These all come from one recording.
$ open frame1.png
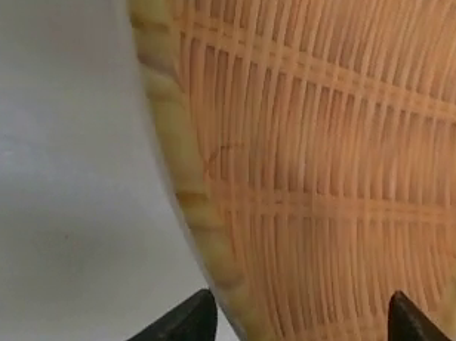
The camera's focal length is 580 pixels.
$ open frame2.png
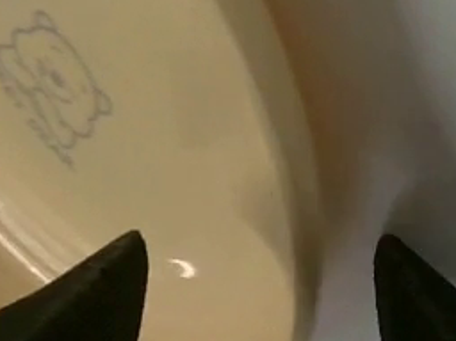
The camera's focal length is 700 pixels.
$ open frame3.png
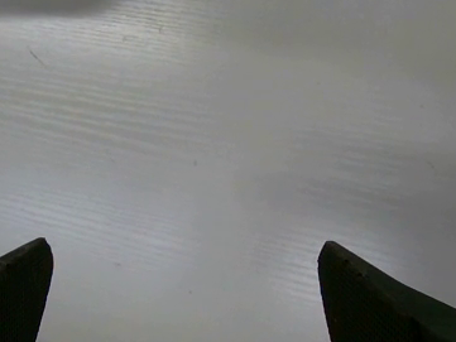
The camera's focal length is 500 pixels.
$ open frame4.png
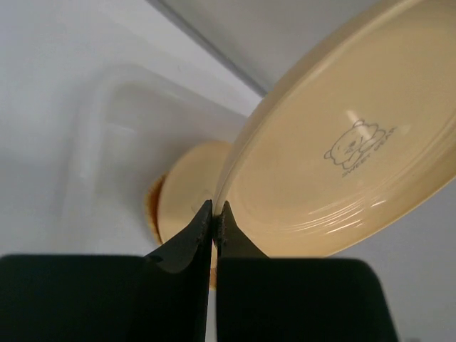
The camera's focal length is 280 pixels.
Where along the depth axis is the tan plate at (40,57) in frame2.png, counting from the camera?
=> 0.176 meters
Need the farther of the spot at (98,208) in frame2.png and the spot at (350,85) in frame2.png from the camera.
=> The spot at (98,208) in frame2.png
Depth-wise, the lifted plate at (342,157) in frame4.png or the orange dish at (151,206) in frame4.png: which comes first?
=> The lifted plate
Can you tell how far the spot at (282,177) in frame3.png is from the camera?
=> 0.296 meters
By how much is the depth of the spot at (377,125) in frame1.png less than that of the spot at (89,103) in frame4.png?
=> 0.149 meters
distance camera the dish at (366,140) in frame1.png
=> 0.189 meters
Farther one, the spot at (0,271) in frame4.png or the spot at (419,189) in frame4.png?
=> The spot at (419,189) in frame4.png
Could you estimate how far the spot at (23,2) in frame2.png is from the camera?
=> 0.166 meters
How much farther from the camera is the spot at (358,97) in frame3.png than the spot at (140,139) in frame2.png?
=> 0.111 meters
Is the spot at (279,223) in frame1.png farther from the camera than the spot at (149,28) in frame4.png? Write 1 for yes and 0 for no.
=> 0
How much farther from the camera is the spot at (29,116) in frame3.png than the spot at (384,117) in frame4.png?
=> 0.145 meters
